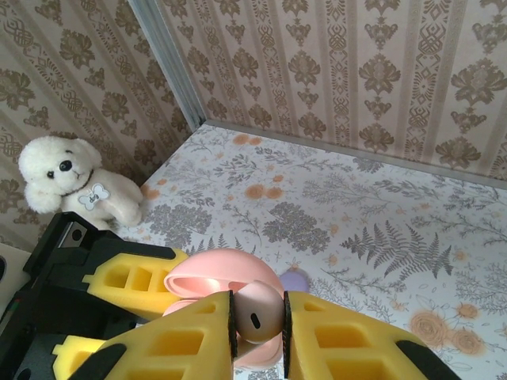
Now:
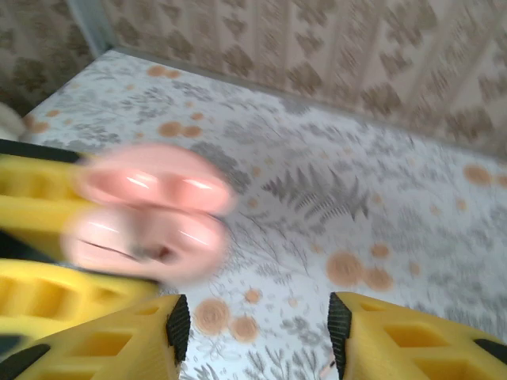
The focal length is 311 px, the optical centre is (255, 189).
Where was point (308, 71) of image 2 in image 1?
[379, 131]
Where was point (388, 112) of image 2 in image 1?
[466, 162]
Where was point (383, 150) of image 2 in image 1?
[464, 203]
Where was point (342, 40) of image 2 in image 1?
[410, 103]
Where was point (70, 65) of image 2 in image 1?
[173, 139]
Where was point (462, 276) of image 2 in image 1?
out of view
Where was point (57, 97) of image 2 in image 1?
[164, 168]
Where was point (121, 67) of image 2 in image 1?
[212, 138]
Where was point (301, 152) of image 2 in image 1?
[377, 208]
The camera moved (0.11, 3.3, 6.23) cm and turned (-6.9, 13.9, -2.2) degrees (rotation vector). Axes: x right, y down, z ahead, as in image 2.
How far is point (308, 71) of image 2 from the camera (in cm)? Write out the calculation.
In image 1: (379, 131)
Lens distortion: small
Corrected for the turn = (379, 131) rotated by (6.9, -13.9, 2.2) degrees = (303, 99)
Disparity in y = 99 - 71 = 28 px
Pixels from centre = 99 - 189 = -90 px
Depth = (focal length * move down - pixels from centre * move ahead) / disparity = (311 * 3.3 - (-90) * 6.23) / 28 = (1026.3 - (-560.7)) / 28 = 1587 / 28 = 56.7 cm
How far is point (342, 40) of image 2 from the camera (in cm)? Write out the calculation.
In image 1: (410, 103)
Lens distortion: small
Corrected for the turn = (410, 103) rotated by (6.9, -13.9, 2.2) degrees = (332, 75)
Disparity in y = 75 - 40 = 35 px
Pixels from centre = 75 - 189 = -114 px
Depth = (focal length * move down - pixels from centre * move ahead) / disparity = (311 * 3.3 - (-114) * 6.23) / 35 = (1026.3 - (-710.22)) / 35 = 1736.52 / 35 = 49.6 cm
